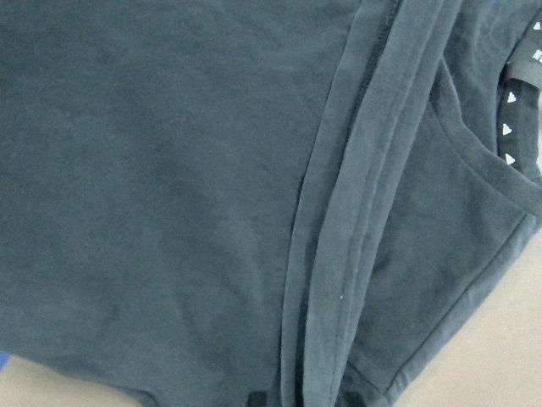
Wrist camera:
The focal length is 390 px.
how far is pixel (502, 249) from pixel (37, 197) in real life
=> 0.233 m or so.
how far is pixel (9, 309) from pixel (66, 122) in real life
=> 0.086 m or so.
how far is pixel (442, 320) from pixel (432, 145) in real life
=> 0.092 m or so.
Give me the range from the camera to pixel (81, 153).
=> Roughly 0.183 m.
